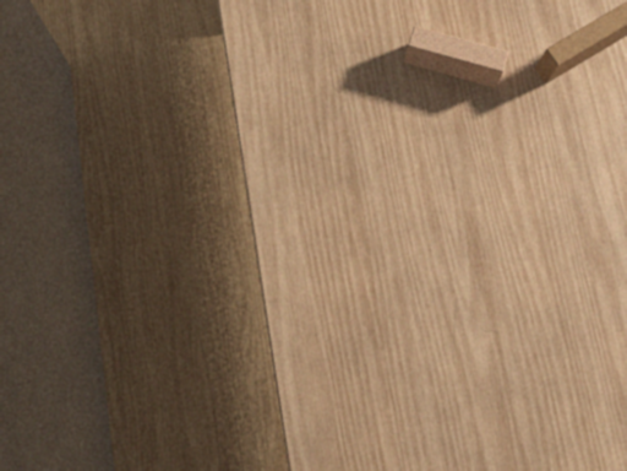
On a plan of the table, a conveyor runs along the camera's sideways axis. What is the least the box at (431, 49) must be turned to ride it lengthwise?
17 degrees

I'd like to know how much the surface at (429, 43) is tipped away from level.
2 degrees

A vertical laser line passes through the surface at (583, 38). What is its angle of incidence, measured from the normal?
0 degrees

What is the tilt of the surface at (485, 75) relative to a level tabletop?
90 degrees

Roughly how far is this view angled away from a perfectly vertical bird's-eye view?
13 degrees

